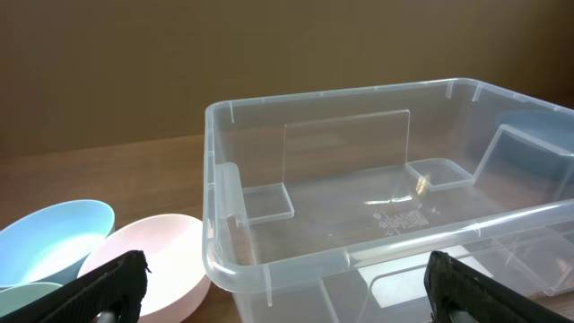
Q: Someone sees this photo reflected in a mirror. Which half, right or left, should they look at to find the pink bowl at [164, 234]?
A: right
Q: Which way should the camera pan to push the light blue bowl at [48, 241] further from the centre of the view, left or right?
A: right
